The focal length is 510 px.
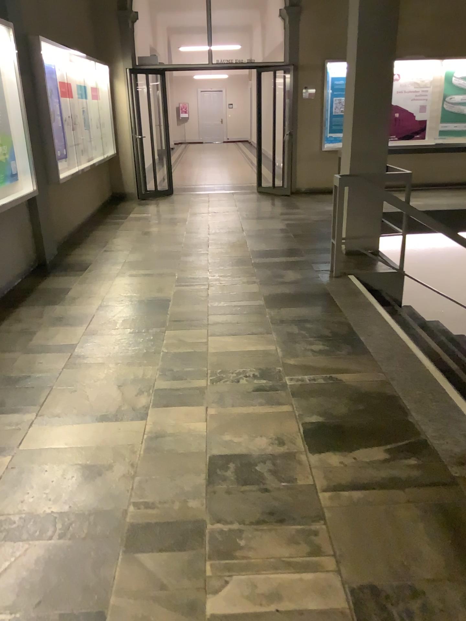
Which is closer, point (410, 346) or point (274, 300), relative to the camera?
point (410, 346)

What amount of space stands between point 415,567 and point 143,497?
104 centimetres

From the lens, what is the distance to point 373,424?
2.53 m

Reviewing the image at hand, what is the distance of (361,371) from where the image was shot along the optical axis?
3062mm

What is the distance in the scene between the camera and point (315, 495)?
81.6 inches

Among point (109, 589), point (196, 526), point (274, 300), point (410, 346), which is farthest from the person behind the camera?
point (274, 300)

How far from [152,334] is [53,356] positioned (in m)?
0.67

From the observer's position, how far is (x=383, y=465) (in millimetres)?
2232

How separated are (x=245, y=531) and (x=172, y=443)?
639 millimetres

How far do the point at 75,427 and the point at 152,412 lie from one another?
15.3 inches

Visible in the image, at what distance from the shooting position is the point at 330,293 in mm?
4359

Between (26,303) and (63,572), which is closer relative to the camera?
(63,572)

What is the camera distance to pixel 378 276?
473cm

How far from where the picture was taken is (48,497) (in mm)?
2086

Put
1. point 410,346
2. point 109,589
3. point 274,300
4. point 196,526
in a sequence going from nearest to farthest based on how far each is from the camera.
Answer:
1. point 109,589
2. point 196,526
3. point 410,346
4. point 274,300

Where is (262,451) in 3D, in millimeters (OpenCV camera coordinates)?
(138, 675, 2352)

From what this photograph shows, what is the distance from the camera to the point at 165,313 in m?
3.98

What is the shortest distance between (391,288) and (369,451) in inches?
105

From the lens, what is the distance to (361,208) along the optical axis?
4746mm

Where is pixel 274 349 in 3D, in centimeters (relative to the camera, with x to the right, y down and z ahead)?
(28, 30, 336)

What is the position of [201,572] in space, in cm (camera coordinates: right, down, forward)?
(-10, 90, 173)

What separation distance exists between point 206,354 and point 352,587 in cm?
181

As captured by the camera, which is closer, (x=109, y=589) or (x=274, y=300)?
(x=109, y=589)
